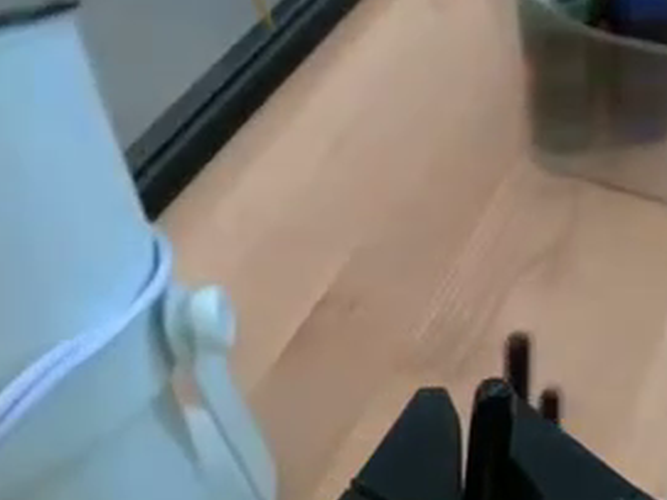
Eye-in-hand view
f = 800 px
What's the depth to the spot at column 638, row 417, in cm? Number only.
27.8
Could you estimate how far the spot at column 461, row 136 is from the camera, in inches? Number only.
16.1
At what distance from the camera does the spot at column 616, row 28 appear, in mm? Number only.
341
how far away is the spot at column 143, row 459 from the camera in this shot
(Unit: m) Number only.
0.205
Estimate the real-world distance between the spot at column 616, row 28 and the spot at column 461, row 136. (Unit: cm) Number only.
9.7
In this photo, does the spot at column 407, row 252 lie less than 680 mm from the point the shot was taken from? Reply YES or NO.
YES
